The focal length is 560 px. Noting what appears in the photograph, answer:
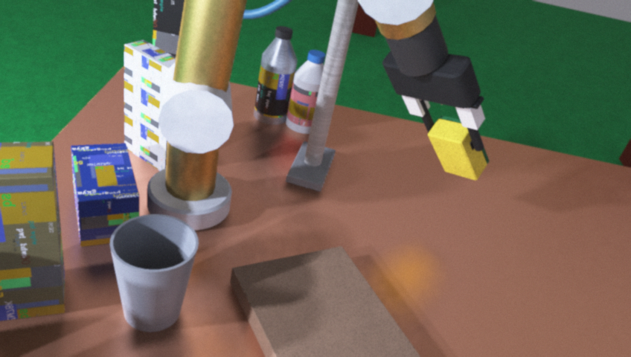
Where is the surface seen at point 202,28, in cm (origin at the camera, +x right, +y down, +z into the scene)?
(-12.7, -16.8, 63.2)

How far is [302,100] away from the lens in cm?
101.0

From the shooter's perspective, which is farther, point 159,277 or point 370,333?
point 370,333

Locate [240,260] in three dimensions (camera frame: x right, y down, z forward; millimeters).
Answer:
(-99, 108, 742)

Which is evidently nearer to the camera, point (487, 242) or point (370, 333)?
point (370, 333)

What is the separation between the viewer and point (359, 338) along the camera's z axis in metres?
0.639

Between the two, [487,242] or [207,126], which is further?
[487,242]

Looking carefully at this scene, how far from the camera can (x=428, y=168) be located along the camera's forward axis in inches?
40.48

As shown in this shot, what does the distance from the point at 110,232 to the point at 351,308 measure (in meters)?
0.317

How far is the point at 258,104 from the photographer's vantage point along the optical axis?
3.413ft

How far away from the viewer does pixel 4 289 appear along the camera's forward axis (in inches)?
22.69

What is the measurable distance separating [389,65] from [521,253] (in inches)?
14.66

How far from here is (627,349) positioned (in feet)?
2.439

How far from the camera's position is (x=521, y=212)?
0.967m

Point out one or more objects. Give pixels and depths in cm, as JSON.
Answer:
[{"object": "box", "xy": [103, 190], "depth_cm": 69.1}, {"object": "bottle", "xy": [305, 93], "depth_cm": 100.1}]

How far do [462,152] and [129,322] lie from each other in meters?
0.488

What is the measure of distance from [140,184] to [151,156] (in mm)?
56

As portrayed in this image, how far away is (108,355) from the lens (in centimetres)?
59.0
